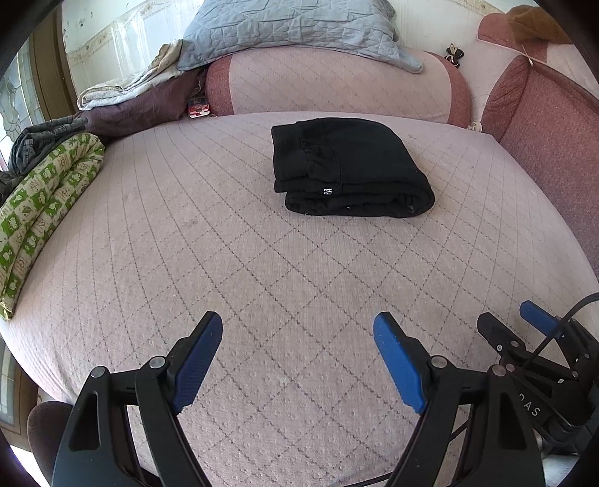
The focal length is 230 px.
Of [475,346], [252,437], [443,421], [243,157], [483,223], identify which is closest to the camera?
[443,421]

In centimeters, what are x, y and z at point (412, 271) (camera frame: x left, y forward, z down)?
(-11.0, 20.2, 1.9)

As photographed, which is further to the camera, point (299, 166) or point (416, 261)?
point (299, 166)

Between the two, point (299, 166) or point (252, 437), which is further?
point (299, 166)

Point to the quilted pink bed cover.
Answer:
[261,262]

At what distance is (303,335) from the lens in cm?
16.7

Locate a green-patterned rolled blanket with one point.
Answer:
[40,209]

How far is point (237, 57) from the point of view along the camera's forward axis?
1.504 feet

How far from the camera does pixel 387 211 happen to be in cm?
24.4

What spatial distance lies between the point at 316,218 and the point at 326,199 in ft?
0.084

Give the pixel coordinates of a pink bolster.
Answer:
(337, 82)

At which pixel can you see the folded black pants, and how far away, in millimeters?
[347,168], 230 millimeters

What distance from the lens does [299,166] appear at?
23.0cm

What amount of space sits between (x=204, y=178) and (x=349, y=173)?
0.219m

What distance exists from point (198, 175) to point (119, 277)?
197 mm

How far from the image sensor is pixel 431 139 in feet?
1.295

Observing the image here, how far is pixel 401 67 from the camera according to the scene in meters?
0.418

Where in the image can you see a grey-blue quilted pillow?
(292, 29)

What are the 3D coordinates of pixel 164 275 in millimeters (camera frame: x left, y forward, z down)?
(138, 206, 25)

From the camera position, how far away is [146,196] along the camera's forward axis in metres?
0.300

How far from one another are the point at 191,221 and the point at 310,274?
0.161 m

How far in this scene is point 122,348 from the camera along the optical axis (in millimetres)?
151
